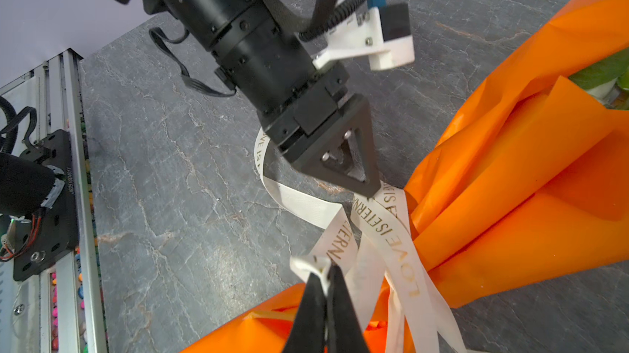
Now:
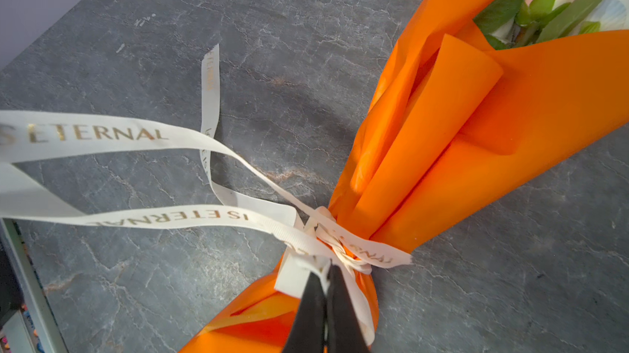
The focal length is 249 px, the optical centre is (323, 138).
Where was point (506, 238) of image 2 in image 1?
[584, 323]
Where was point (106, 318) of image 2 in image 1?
[143, 282]
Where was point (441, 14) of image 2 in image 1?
[545, 60]
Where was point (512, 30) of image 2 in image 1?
[611, 92]
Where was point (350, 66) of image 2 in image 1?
[421, 97]
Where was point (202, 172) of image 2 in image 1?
[255, 165]
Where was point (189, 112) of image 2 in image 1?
[256, 109]
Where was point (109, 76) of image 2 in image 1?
[194, 64]
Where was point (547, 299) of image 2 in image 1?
out of view
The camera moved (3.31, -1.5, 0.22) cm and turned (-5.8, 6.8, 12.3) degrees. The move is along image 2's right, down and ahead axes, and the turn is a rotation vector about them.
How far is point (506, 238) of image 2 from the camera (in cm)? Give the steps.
Match in image 1: (584, 323)
Lens distortion: small, but non-square pixels can throw off triangulation
Estimated depth ~ 21.9 cm
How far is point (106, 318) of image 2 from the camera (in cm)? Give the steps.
Match in image 1: (143, 282)
Lens distortion: small, but non-square pixels can throw off triangulation
Estimated depth ~ 25.6 cm
